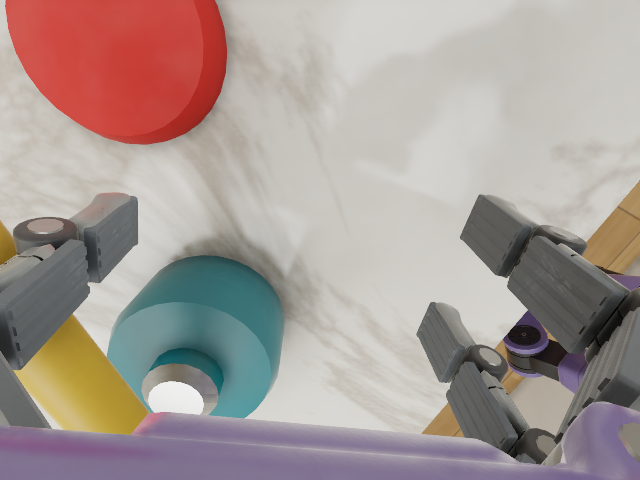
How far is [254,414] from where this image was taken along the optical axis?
28.0cm

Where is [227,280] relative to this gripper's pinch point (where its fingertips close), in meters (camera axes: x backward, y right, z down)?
(-0.058, -0.046, 0.021)

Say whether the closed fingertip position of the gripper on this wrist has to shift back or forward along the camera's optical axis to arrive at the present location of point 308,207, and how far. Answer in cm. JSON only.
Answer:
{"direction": "forward", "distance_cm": 7.0}

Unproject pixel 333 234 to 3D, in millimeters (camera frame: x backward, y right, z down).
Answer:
(-224, 9, -4)

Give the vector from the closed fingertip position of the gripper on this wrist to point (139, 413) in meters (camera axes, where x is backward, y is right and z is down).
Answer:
(0.008, -0.064, 0.066)

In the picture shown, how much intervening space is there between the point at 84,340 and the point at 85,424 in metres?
0.029

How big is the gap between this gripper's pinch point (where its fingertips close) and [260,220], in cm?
8.0

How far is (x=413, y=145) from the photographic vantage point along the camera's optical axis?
0.668 feet

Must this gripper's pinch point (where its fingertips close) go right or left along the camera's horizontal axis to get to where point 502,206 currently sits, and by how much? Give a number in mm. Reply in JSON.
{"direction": "right", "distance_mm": 74}

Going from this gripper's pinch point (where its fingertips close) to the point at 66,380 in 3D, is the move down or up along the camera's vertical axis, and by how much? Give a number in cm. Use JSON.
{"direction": "down", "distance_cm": 4.5}

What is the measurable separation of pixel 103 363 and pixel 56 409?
0.019m

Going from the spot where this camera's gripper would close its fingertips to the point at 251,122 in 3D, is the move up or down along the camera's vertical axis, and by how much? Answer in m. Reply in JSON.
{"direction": "up", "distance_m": 0.069}

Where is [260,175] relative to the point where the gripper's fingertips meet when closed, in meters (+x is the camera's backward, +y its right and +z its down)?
(-0.062, -0.028, -0.041)

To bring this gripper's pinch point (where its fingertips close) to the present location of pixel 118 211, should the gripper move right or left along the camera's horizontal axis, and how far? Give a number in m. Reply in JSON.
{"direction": "left", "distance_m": 0.060}

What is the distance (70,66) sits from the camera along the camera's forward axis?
0.539 feet

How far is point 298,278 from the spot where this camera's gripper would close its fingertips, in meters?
0.091

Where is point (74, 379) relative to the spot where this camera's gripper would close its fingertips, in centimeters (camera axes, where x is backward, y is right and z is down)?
(2.5, -7.7, 4.5)

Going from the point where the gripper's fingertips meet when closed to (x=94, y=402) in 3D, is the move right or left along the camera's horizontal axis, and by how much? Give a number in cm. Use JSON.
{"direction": "left", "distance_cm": 7.3}

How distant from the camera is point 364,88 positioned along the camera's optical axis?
19.2 centimetres

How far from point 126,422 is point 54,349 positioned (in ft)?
0.128
